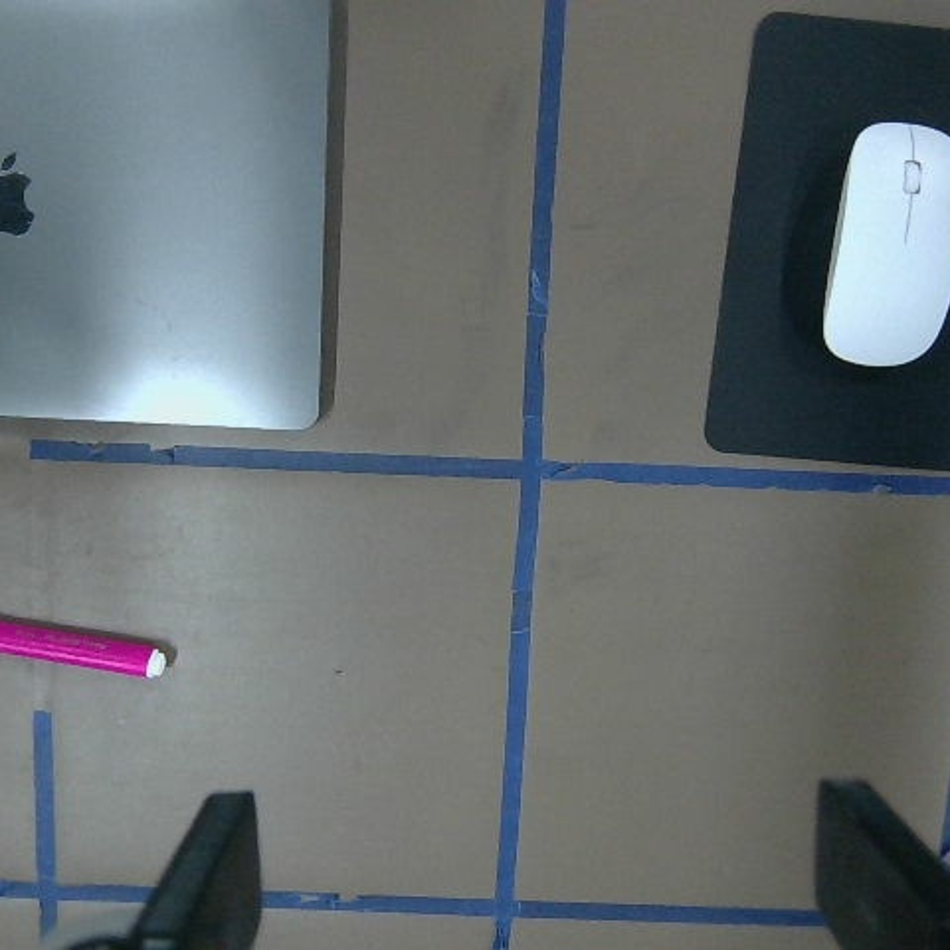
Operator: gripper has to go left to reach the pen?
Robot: yep
